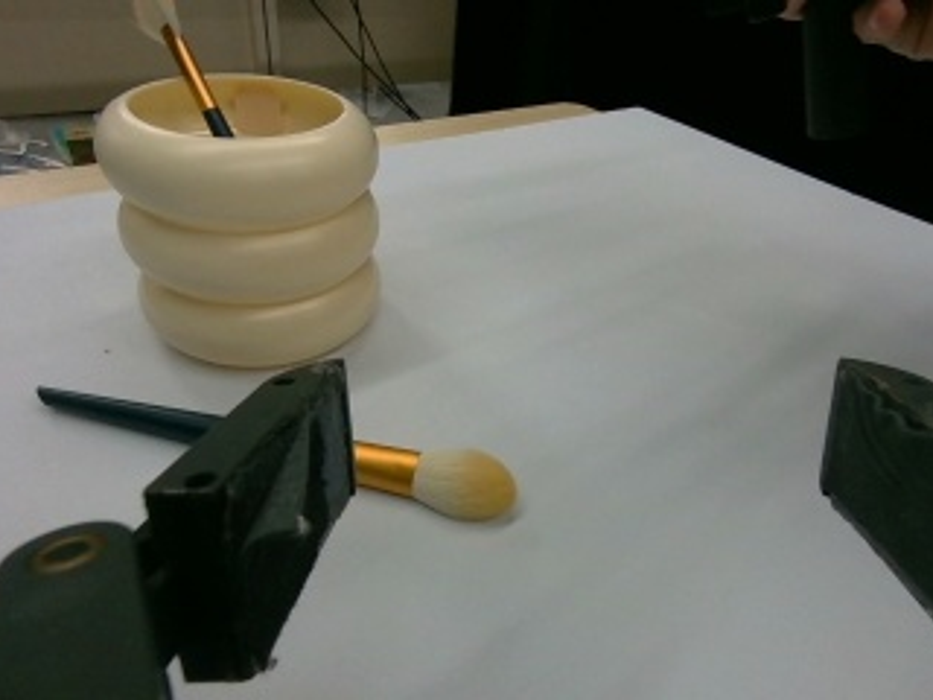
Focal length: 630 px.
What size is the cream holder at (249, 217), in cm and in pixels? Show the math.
Physical size ≈ 12.9 cm
Opposite edges: (236, 77), (236, 366)
Size in the image = 366 − 77 = 289 px
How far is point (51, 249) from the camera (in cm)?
32.1
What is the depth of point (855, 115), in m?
0.259
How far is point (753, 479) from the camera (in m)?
0.257
